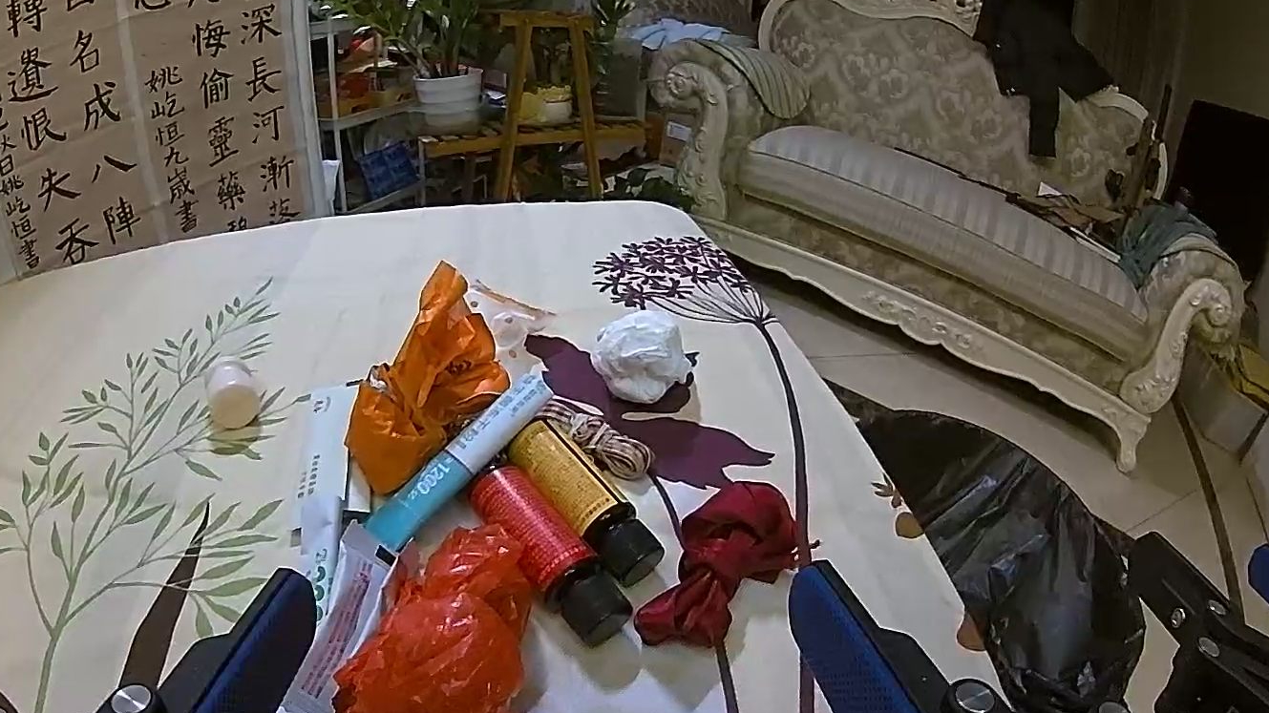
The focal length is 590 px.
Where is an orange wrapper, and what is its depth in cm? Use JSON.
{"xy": [444, 376], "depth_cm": 23.7}
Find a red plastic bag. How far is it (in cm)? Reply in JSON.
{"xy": [428, 695], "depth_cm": 12.9}
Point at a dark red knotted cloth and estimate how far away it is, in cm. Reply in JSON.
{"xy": [741, 535], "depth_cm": 19.0}
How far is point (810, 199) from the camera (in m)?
1.378
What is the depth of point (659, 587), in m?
0.197
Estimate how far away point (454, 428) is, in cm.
23.5
